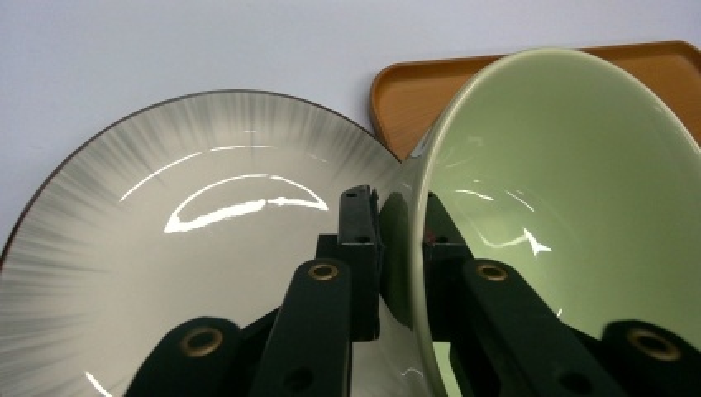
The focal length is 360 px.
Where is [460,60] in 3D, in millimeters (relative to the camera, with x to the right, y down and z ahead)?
(80, -99, 256)

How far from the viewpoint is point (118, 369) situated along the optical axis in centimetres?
14.2

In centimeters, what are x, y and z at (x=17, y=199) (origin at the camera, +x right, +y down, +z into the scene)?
(-14.9, 0.1, 16.0)

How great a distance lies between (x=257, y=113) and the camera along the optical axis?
7.22 inches

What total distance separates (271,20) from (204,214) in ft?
0.45

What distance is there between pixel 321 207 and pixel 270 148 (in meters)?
0.04

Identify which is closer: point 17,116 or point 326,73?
point 17,116

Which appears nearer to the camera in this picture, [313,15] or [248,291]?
[248,291]

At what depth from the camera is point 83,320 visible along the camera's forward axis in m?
0.14

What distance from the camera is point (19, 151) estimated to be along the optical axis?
0.544 ft

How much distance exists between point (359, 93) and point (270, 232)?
0.11 meters

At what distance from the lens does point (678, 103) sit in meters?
0.34

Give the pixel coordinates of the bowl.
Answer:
(569, 205)

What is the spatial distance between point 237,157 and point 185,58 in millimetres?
72

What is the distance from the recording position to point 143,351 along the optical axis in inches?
5.90

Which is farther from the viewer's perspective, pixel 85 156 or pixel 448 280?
pixel 85 156

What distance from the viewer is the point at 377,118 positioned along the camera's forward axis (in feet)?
0.71

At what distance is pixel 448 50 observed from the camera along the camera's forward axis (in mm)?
272

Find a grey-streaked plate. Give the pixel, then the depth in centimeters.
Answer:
(151, 248), 16.2 centimeters
